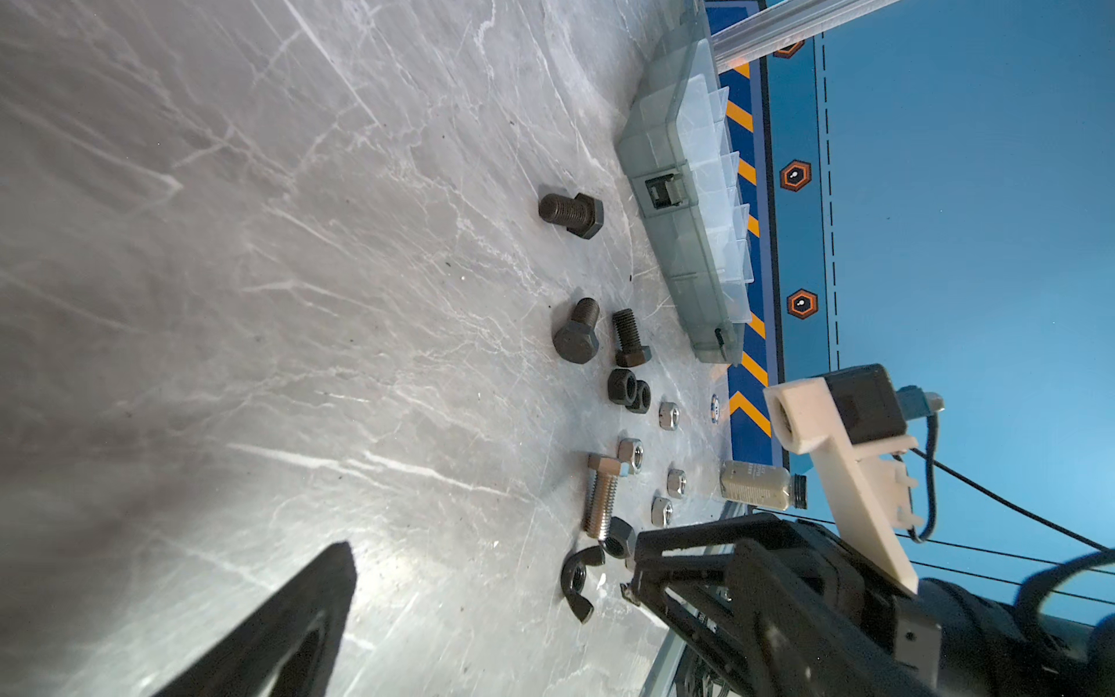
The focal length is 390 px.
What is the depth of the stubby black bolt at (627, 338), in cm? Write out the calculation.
True size ≈ 4.2 cm
Edge pixels: (618, 311), (636, 366)
Size in pixels = √((636 − 618)² + (366 − 311)²) = 58 px
Depth = focal length × true size ÷ size in pixels = 390 × 4.2 ÷ 58 = 28.2 cm
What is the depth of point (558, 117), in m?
0.253
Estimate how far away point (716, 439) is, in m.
0.573
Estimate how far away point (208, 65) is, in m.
0.108
